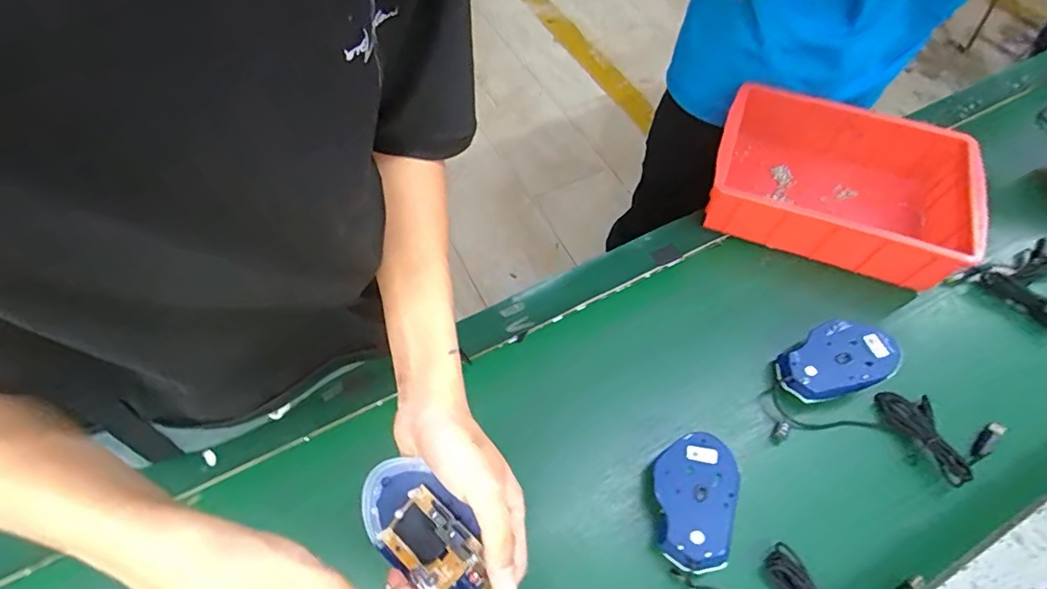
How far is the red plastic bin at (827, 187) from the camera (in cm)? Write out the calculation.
Edges: (716, 157), (987, 225)
Physical span ≈ 35.8 cm
Span in pixels = √((987 - 716)² + (225 - 157)²) = 279 px
Focal length ≈ 520 px
Distance from the camera = focal length × physical span / span in pixels = 520 × 35.8 / 279 = 66.7 cm
